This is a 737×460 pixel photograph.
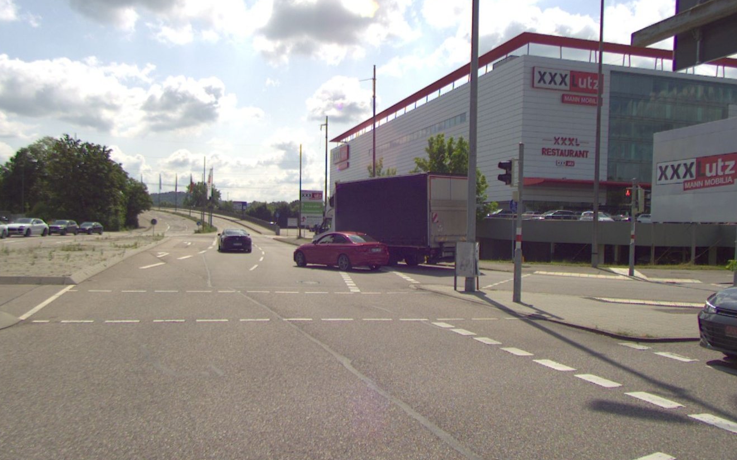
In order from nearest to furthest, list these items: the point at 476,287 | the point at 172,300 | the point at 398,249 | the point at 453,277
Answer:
the point at 172,300 → the point at 476,287 → the point at 453,277 → the point at 398,249

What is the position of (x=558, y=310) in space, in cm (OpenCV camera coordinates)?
(372, 153, 1119)

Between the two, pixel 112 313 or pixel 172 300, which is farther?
pixel 172 300

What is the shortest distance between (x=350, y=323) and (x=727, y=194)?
21.8 m

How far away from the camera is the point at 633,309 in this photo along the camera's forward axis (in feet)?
37.9

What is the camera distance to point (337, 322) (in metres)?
9.15

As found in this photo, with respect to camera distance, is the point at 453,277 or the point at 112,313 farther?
the point at 453,277

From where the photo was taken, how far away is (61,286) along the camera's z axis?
12663 millimetres

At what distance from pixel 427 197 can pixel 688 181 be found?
13061 millimetres

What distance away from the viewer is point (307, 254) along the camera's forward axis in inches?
863

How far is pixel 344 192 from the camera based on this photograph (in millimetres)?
25712

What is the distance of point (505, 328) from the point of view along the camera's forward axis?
9309 millimetres

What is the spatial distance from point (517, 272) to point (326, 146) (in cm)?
3215

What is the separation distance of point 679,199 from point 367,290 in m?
19.2

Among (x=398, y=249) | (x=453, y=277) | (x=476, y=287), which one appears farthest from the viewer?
(x=398, y=249)

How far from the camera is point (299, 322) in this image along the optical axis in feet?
29.2

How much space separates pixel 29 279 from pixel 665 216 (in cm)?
2674

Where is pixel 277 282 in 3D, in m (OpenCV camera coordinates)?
(-2.56, 1.41, 15.26)

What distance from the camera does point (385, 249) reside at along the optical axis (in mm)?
20512

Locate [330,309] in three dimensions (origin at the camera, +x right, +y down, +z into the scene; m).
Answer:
(-0.73, 1.47, 10.56)

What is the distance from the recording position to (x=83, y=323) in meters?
8.20

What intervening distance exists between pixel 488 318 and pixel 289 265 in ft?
45.3
